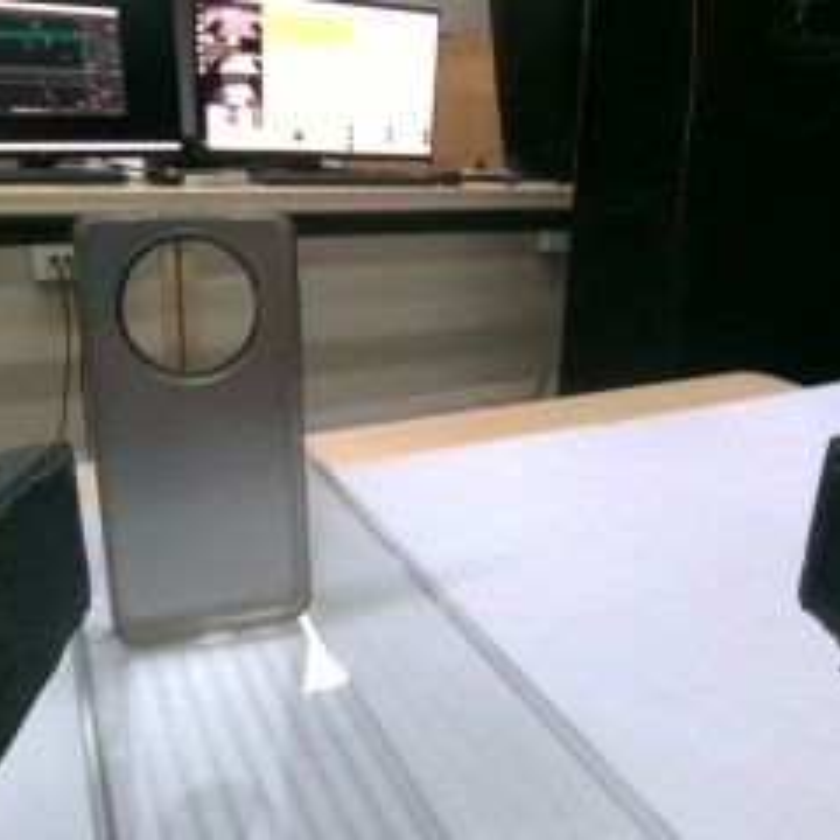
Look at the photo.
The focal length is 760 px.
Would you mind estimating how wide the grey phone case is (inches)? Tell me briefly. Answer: 3.0 inches, roughly.
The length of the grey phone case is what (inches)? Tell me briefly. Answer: 6.4 inches end to end.
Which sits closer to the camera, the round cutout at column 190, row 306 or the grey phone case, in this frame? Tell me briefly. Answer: That would be the grey phone case.
